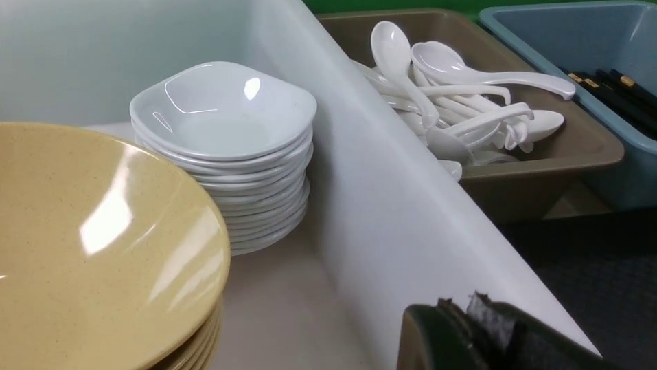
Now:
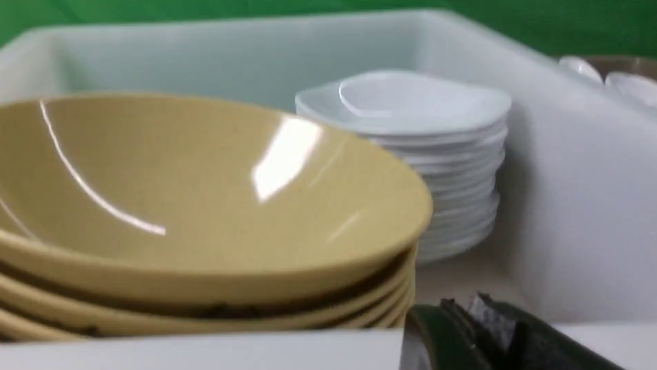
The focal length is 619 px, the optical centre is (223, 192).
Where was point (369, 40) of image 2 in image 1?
[205, 8]
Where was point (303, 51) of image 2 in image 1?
[141, 19]
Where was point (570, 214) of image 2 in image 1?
[357, 214]
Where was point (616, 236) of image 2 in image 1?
[385, 243]
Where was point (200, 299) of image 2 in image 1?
out of view
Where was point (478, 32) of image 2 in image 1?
[298, 14]
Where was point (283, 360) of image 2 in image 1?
out of view
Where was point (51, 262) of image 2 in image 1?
out of view
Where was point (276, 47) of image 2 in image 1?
[113, 16]
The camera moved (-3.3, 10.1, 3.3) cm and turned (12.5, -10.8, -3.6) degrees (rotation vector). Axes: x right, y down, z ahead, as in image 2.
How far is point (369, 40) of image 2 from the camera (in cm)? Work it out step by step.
Same point in image 1: (205, 8)
Lens distortion: small
With the camera's turn undone = (205, 8) rotated by (-12.5, 10.8, 3.6) degrees = (328, 150)
Disparity in y = 150 − 40 = 110 px
Pixels from centre = 150 − 192 = -42 px
Depth = (focal length × move down − pixels from centre × move ahead) / disparity = (619 × 10.1 − (-42) × 3.3) / 110 = (6251.9 − (-138.6)) / 110 = 6390.5 / 110 = 58.1 cm
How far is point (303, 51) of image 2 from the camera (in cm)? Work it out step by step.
Same point in image 1: (141, 19)
Lens distortion: small
With the camera's turn undone = (141, 19) rotated by (-12.5, 10.8, 3.6) degrees = (266, 158)
Disparity in y = 158 − 51 = 107 px
Pixels from centre = 158 − 192 = -34 px
Depth = (focal length × move down − pixels from centre × move ahead) / disparity = (619 × 10.1 − (-34) × 3.3) / 107 = (6251.9 − (-112.2)) / 107 = 6364.1 / 107 = 59.5 cm
